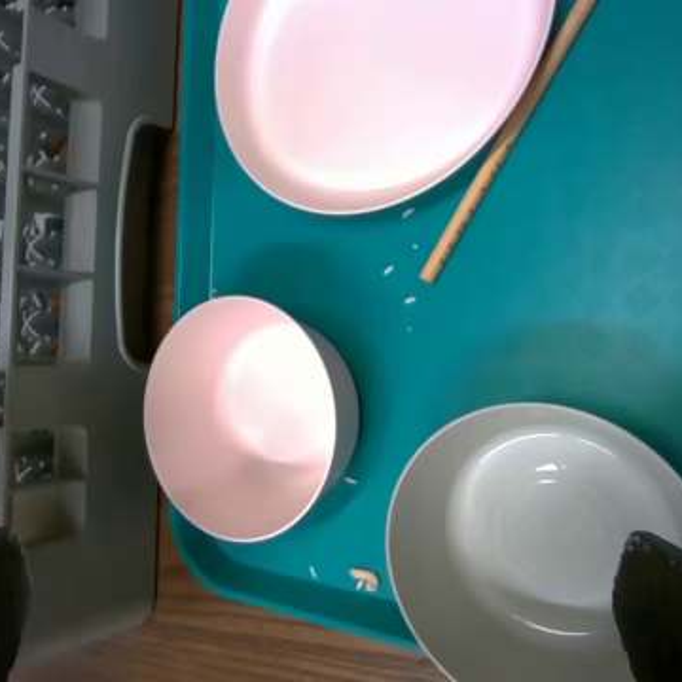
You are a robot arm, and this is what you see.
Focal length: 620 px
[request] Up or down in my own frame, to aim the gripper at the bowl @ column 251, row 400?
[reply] For pointing at the bowl @ column 251, row 400, the required vertical shift in the end effector's frame is down.
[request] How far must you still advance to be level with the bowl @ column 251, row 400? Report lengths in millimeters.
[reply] 232 mm more.
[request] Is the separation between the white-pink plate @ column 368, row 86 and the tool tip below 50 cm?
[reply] yes
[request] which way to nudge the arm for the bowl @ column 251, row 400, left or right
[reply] From what I can see, left.
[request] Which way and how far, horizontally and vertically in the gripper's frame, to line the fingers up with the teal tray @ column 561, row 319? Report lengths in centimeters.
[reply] The sideways and vertical offset from the gripper's axis to the teal tray @ column 561, row 319 is 10.5 cm right and 3.3 cm down.
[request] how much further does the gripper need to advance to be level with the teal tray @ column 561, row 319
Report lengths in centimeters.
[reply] About 17.7 cm.
